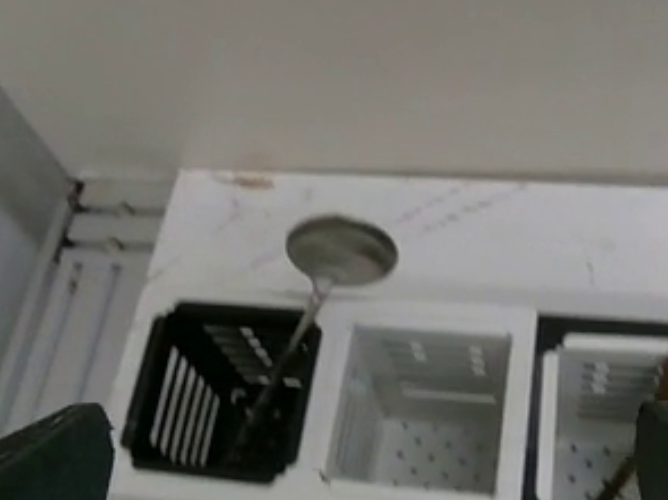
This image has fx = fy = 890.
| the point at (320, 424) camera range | 39 cm |
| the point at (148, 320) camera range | 44 cm |
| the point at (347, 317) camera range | 41 cm |
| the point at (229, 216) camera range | 62 cm |
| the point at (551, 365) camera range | 38 cm |
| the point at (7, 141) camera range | 69 cm |
